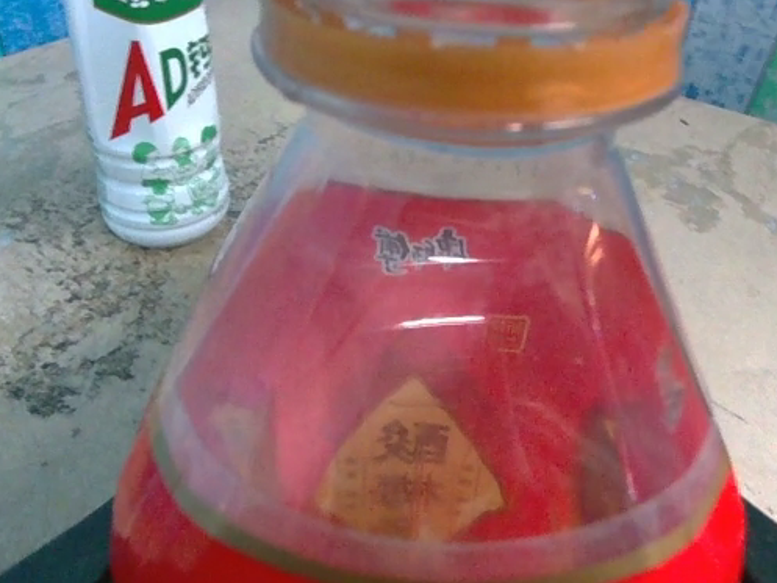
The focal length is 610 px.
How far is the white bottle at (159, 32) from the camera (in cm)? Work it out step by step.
Actual span ≈ 5.6 cm
Edges: (73, 47), (206, 25)
Span in the image = √((206 - 73)² + (47 - 25)²) = 135 px
Depth = focal length × actual span / span in the image = 610 × 5.6 / 135 = 25.3 cm
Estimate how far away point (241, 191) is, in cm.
37.6
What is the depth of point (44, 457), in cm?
22.5
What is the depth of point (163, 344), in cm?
27.3
